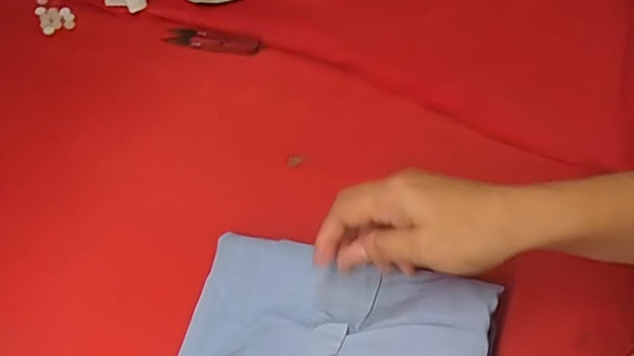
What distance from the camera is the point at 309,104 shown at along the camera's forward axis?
52.2 centimetres

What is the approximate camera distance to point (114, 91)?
561 millimetres

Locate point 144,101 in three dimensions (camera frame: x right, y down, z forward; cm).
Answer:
(-16.7, -7.5, 55.0)

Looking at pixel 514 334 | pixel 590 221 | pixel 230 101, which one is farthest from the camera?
pixel 230 101

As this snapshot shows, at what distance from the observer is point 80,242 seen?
0.493 metres

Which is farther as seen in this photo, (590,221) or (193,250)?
(193,250)

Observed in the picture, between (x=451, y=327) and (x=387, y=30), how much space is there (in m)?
0.313

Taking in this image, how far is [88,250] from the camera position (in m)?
0.491

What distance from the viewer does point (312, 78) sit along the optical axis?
21.08 inches

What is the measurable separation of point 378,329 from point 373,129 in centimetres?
20.3

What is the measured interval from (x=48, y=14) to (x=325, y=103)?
32.7 centimetres

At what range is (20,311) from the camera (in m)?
0.467

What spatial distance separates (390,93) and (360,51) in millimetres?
58

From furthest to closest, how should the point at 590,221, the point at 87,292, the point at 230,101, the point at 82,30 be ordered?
the point at 82,30, the point at 230,101, the point at 87,292, the point at 590,221

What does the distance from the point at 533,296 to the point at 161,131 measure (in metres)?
0.348

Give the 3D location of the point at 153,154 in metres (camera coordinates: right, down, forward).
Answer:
(-0.149, -0.022, 0.518)

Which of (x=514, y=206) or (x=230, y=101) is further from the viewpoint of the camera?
(x=230, y=101)

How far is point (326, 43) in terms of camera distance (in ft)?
1.817

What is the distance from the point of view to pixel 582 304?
0.402 meters

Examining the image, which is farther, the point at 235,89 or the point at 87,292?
the point at 235,89

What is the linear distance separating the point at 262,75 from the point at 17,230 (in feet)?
0.855

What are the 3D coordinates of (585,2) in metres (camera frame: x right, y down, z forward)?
(0.267, -0.174, 0.564)

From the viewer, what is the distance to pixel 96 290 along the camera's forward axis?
48.0 cm
